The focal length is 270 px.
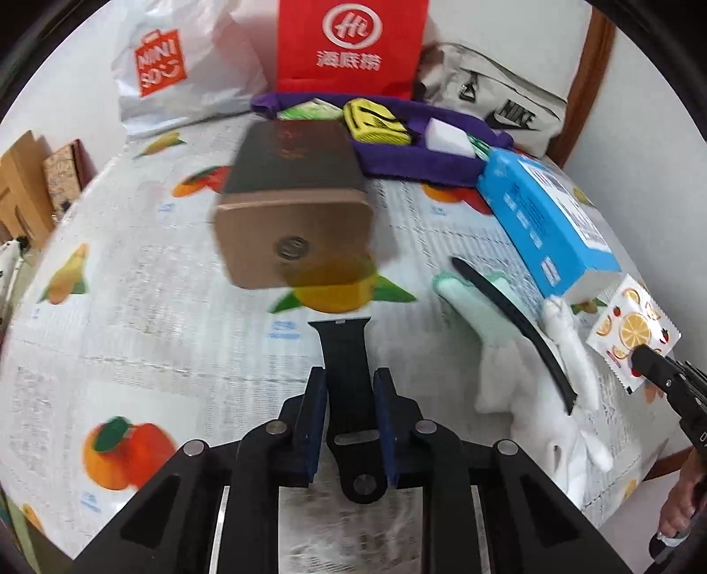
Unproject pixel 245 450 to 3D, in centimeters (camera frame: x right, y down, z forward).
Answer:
(-3.0, 4.1, 6.6)

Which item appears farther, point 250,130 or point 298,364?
point 250,130

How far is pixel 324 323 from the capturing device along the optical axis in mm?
151

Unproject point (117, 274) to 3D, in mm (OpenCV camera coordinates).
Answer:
(-175, -24, 149)

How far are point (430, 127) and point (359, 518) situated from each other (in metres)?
0.384

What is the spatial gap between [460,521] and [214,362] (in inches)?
5.15

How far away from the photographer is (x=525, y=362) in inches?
4.81

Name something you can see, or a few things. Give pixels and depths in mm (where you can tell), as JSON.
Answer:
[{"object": "fruit-print tablecloth", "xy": [146, 287], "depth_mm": 147}, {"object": "thin wet-wipe sachet", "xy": [632, 331]}]

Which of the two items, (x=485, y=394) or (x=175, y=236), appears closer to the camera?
(x=485, y=394)

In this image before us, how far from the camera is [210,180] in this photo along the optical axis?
215 mm

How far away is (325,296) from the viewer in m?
0.162

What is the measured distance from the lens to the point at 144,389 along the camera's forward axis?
0.113m

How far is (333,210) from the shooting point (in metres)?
0.121

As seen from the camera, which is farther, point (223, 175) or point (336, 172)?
point (223, 175)

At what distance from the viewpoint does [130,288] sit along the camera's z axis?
0.473 feet

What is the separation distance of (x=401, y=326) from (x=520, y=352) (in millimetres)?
71

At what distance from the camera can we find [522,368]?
12.1 centimetres

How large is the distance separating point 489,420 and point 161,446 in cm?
17.7
